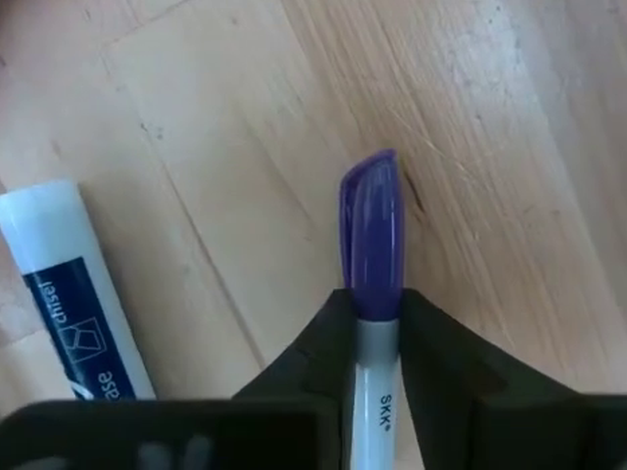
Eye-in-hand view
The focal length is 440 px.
Suppose the robot wants the white barrel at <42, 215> dead centre in its view. Should it rotate the camera right or left?
left

If a robot asked for the leftmost of the purple cap at <369, 194> and the white barrel picked the purple cap at <369, 194>, did it make a mistake?
yes

